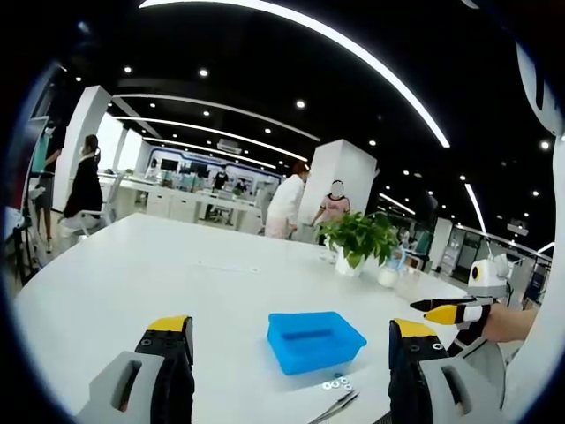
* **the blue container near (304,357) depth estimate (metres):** 0.24
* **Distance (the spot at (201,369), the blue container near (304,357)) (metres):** 0.16
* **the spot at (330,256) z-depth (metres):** 1.16
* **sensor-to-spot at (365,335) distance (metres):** 0.40
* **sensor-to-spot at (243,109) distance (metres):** 3.08
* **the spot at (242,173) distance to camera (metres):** 5.07
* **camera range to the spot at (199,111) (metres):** 3.31
